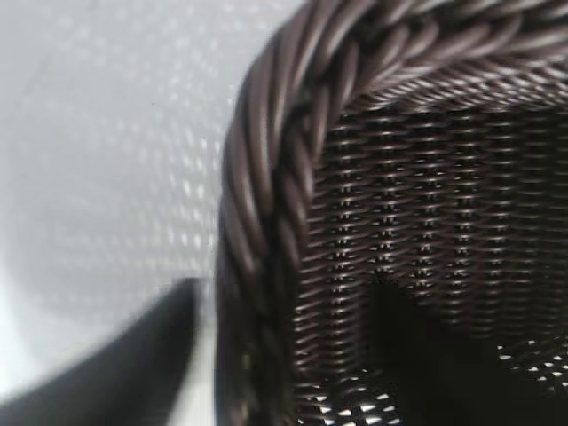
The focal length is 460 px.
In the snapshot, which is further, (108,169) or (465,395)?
(108,169)

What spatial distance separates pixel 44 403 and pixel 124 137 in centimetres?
18.1

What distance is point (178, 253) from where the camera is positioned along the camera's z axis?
0.251 metres

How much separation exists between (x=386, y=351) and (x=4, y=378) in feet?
0.737

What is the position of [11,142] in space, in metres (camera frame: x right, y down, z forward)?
(-0.131, -0.028, 0.217)

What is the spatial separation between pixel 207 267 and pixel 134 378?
7.21 inches

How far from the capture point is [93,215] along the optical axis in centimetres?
23.5

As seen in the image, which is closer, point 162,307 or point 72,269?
point 162,307

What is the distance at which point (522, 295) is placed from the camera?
0.939 ft

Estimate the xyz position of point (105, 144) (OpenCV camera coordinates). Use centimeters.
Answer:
(-9.2, -2.8, 22.9)

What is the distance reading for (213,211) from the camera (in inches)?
9.76

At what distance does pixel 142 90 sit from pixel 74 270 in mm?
99

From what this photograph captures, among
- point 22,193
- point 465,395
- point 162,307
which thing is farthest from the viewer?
point 22,193

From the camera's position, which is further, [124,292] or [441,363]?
[124,292]

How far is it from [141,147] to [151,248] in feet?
0.179

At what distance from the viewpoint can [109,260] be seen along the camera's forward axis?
0.797 ft

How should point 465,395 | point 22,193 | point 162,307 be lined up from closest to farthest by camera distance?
point 465,395 < point 162,307 < point 22,193

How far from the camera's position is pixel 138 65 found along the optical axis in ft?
0.734

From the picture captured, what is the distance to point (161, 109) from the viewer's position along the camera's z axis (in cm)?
23.0

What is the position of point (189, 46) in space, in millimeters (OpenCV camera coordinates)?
(-49, -76, 226)

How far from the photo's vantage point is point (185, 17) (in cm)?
22.2

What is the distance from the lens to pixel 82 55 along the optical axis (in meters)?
0.217
